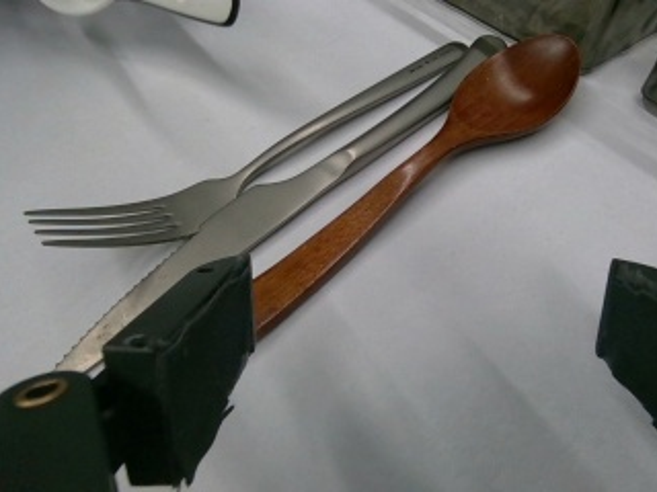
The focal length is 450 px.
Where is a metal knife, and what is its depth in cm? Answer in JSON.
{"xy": [267, 203], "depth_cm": 15.8}
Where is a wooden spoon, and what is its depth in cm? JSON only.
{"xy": [516, 89], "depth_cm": 17.6}
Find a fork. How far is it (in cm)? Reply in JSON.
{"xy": [163, 220], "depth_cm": 15.5}
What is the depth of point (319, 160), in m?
0.176
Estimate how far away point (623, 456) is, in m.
0.110
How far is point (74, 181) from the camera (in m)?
0.173
